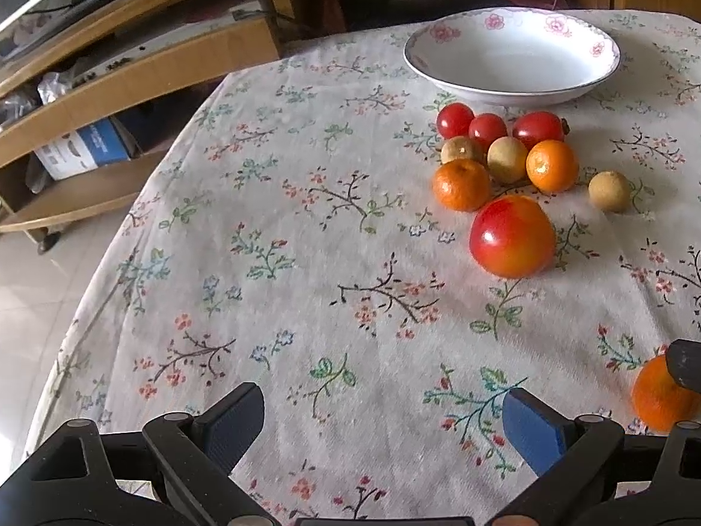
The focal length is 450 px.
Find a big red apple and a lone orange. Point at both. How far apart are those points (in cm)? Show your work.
Big red apple: at (513, 237), depth ≈ 20.4 cm
Lone orange: at (661, 396), depth ≈ 15.6 cm
Gap across the image ≈ 8.7 cm
Depth gap = 20.4 - 15.6 = 4.8 cm
Straight-line distance = √(gap across the image² + depth gap²) = √(8.7² + 4.8²) = 9.9 cm
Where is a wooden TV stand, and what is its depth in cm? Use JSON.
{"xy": [116, 83], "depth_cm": 46.4}
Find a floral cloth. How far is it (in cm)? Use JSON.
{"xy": [297, 276], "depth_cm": 25.1}
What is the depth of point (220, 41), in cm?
43.2
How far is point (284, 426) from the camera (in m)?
0.198
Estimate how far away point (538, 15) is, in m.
0.359
